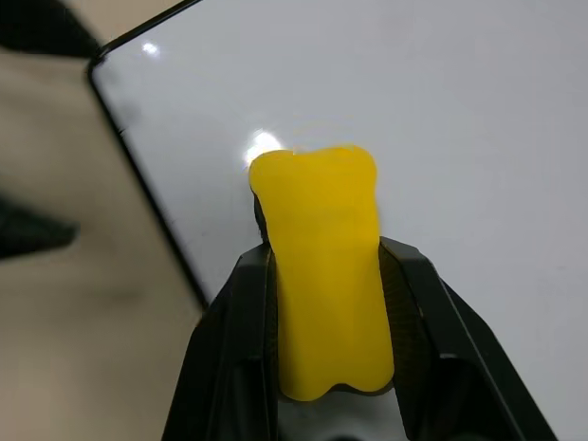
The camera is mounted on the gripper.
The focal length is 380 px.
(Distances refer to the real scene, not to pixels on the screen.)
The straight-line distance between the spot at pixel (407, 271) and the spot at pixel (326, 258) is 2.2cm.
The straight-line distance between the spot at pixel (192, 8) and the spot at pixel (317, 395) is 13.8cm.
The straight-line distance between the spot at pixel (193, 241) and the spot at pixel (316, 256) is 3.6cm.
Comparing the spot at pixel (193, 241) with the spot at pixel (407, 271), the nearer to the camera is the spot at pixel (407, 271).
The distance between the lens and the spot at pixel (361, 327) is 8.9cm.
